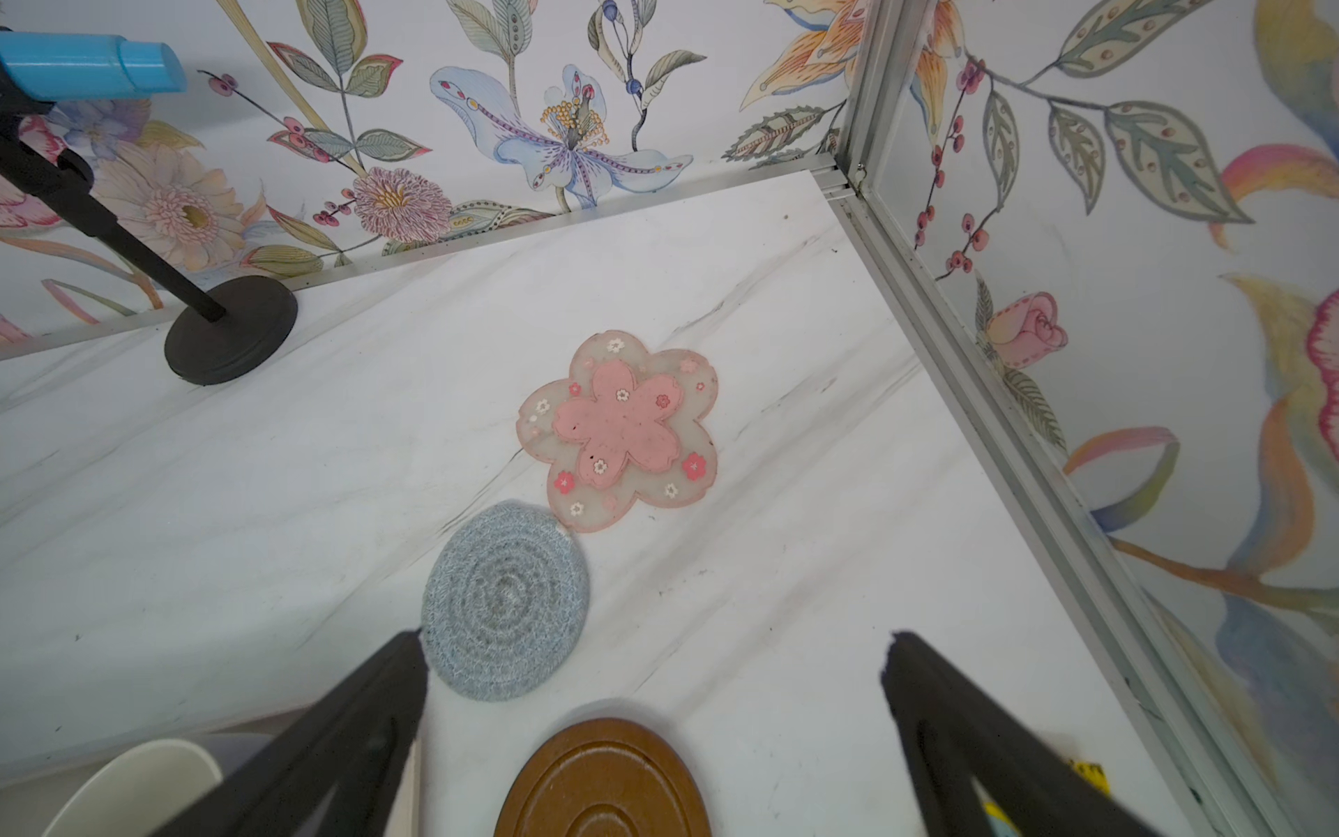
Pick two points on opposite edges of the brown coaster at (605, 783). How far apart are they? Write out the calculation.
Physical size ≈ 9.0 cm
Edges: (517, 777), (692, 777)
Size in the image = 692 - 517 = 175 px
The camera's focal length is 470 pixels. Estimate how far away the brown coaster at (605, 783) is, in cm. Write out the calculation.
Distance = focal length × physical size / size in the image = 470 × 9.0 / 175 = 24.2 cm
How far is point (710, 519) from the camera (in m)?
0.306
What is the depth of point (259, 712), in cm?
27.9
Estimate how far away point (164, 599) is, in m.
0.320
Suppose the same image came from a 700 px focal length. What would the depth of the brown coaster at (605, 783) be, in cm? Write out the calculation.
Distance = focal length × physical size / size in the image = 700 × 9.0 / 175 = 36.0 cm
